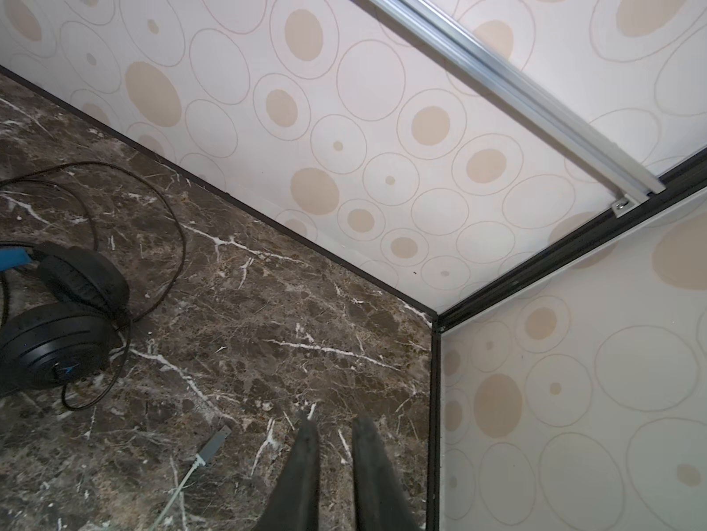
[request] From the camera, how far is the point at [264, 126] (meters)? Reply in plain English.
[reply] About 0.525 m.
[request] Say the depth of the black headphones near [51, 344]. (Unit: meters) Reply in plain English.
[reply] It's 0.289 m away.
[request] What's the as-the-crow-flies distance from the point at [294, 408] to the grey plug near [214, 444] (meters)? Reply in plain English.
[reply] I get 0.121 m.
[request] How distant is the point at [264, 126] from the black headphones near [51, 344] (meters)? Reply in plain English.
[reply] It's about 0.417 m.
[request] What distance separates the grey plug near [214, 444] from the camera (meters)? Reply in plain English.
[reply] Maybe 0.393 m.
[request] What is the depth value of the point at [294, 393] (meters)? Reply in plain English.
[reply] The camera is 0.478 m from the point at [294, 393].
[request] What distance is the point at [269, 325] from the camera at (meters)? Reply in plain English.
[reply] Close to 0.515 m.
